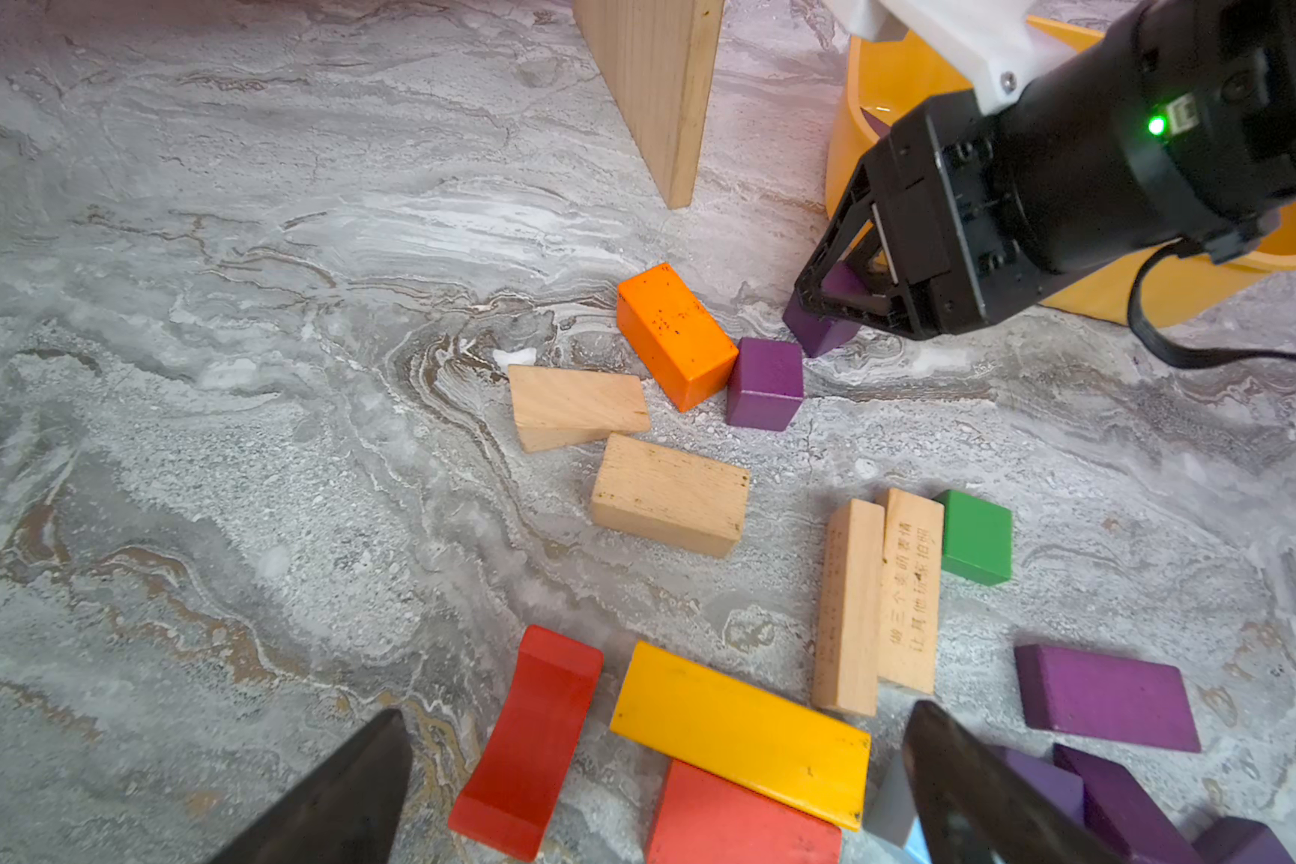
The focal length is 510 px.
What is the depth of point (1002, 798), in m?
0.070
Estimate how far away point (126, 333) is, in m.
0.238
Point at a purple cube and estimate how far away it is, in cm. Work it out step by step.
Location: (767, 379)
Endpoints: (730, 380), (803, 389)
Span in pixels = sqrt((803 - 730)^2 + (389 - 380)^2) = 74 px
Physical span: about 3.3 cm
Depth = focal length * physical span / span in pixels = 510 * 3.3 / 74 = 22.7 cm
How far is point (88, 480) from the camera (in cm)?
20.8
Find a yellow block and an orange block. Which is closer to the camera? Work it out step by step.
Yellow block: pixel (707, 719), depth: about 17.9 cm
Orange block: pixel (677, 339), depth: about 22.9 cm
Comparison: 17.9 < 22.9
Answer: yellow block
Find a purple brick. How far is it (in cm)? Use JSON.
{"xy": [1092, 695], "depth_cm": 19.7}
